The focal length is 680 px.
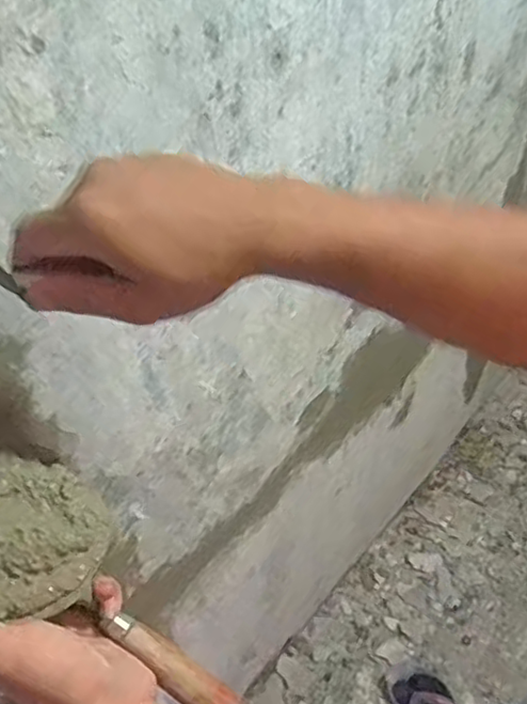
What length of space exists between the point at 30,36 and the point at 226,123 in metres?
0.186

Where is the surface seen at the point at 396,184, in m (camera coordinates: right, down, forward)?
(0.162, -0.198, 0.845)

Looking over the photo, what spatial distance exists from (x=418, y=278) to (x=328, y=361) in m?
0.528

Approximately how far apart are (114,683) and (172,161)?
0.285 m

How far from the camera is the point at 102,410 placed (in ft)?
2.008

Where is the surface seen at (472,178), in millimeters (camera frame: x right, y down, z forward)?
(308, -249, 1026)

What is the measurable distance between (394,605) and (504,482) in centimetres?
43.9

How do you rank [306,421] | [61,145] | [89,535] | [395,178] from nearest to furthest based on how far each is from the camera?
[89,535]
[61,145]
[395,178]
[306,421]

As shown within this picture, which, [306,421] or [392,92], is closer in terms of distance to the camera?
[392,92]

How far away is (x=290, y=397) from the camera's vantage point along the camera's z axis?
892 mm

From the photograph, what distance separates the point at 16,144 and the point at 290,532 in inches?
32.36

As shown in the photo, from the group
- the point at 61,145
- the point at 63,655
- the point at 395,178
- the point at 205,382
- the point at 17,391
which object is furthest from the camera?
the point at 395,178

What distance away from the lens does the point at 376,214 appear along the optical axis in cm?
38.2

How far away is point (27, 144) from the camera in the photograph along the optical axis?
0.446 meters

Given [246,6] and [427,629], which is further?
[427,629]

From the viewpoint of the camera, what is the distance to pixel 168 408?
685mm

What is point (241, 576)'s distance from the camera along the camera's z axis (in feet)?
3.370

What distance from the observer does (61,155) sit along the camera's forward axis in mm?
466

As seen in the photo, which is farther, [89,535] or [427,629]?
[427,629]

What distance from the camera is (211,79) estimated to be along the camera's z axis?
21.43 inches

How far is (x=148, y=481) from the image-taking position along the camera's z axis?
2.335 ft

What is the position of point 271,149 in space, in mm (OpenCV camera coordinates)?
(8, -177, 632)

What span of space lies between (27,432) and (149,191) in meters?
0.273
